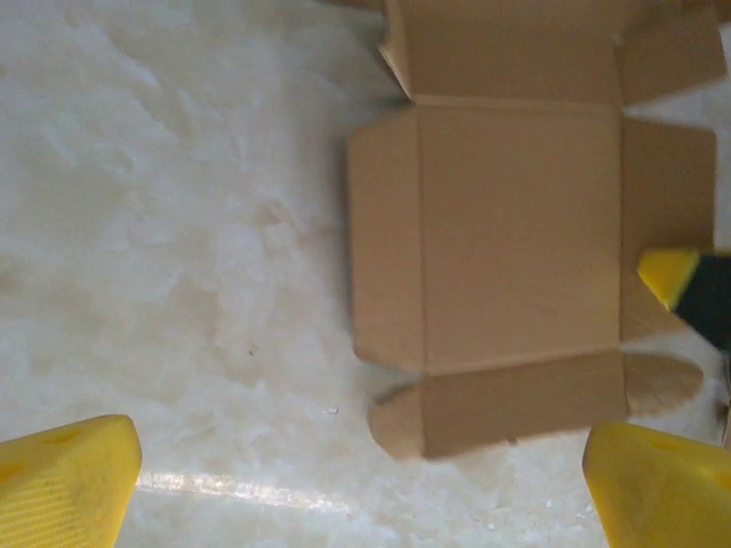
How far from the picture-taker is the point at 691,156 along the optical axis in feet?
0.849

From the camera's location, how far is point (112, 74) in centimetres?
18.8

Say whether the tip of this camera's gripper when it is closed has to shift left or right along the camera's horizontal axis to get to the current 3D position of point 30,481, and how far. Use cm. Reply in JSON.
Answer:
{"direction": "left", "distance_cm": 4.9}

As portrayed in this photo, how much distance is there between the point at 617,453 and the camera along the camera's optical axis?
84 millimetres

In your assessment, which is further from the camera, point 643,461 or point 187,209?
point 187,209

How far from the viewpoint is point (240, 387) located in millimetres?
222

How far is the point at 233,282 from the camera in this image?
21.7 centimetres

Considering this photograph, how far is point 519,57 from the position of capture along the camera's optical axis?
257 millimetres

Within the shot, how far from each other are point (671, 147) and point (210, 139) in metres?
0.259

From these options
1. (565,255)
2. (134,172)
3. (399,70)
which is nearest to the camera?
(134,172)

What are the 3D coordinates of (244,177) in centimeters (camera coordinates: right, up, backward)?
(-5.4, 4.8, -21.6)

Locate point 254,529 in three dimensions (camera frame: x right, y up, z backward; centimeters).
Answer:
(-5.4, -13.1, -23.1)

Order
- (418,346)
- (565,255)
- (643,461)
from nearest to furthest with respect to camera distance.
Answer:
(643,461), (418,346), (565,255)

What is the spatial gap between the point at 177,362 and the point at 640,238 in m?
0.275

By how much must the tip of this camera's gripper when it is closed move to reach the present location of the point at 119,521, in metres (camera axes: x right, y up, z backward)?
(-0.048, -0.014, 0.005)

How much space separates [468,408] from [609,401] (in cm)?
9.8

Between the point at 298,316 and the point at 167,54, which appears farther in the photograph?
the point at 298,316

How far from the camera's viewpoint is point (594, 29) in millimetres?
269

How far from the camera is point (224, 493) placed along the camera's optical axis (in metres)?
0.223

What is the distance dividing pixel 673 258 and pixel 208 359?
25.9 cm

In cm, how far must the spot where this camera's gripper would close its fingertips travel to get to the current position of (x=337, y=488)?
17.8

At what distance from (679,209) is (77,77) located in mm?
320

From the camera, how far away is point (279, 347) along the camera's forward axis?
0.753ft

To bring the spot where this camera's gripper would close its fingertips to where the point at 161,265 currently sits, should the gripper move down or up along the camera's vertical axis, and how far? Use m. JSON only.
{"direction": "up", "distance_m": 0.040}

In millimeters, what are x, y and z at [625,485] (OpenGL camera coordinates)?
(49, -38, -81)

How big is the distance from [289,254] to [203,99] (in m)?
0.082
